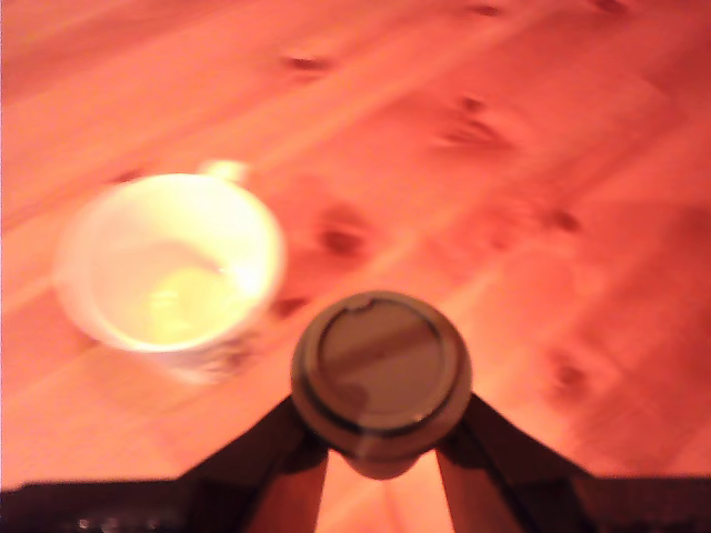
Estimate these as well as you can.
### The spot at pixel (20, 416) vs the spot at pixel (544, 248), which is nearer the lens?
spot at pixel (20, 416)

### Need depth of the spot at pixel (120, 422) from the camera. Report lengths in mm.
254

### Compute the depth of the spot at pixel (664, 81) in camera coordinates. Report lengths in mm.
390

